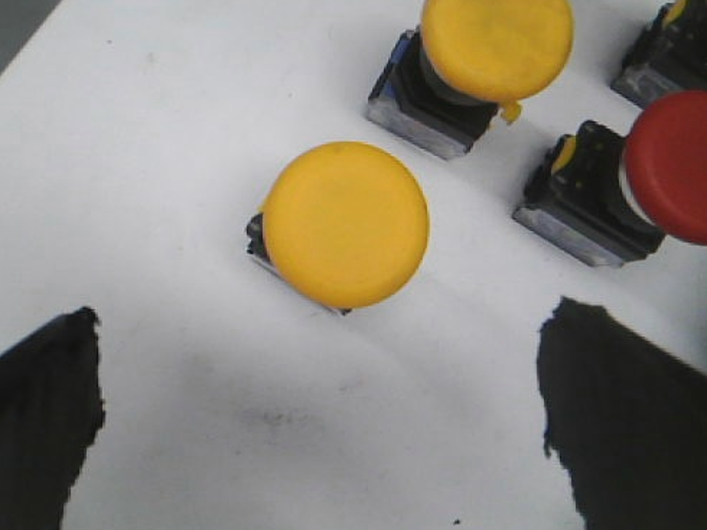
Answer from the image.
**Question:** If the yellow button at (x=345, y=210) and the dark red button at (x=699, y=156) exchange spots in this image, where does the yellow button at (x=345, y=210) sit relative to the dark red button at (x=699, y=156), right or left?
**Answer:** right

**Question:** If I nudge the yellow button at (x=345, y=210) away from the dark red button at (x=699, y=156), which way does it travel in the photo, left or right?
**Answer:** left

